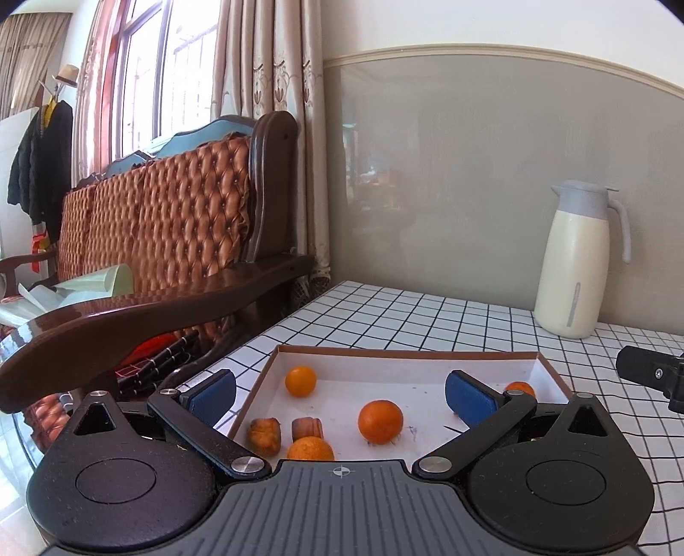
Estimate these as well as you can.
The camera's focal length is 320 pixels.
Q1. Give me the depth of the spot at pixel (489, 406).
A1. 9.6 cm.

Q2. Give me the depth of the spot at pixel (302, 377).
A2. 34.4 cm.

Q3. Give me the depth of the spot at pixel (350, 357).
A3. 36.7 cm.

